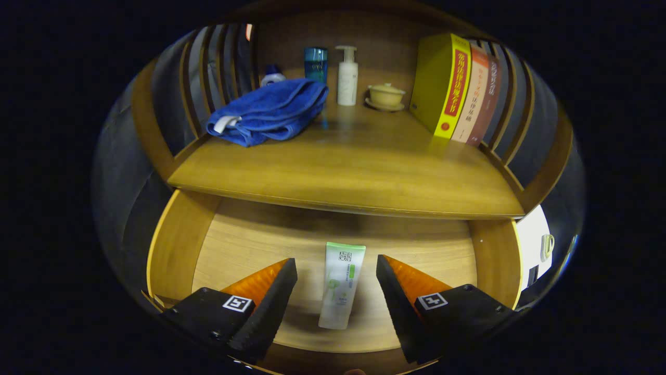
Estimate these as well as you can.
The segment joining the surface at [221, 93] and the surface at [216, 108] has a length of 0.043 metres.
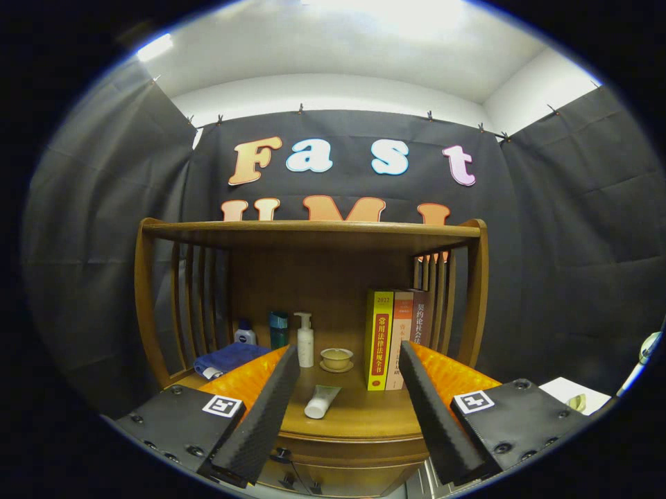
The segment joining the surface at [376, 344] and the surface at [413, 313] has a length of 0.106 metres.
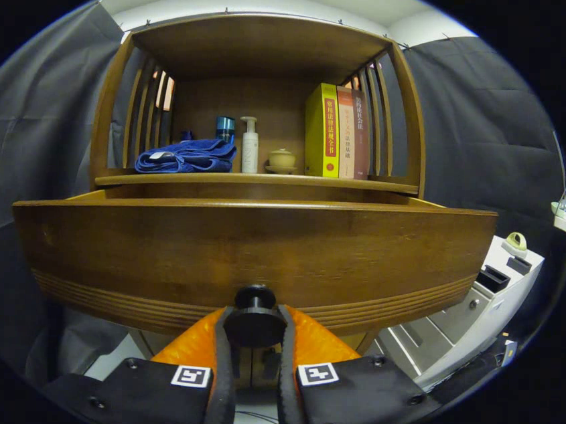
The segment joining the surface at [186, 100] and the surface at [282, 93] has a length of 0.324 metres.
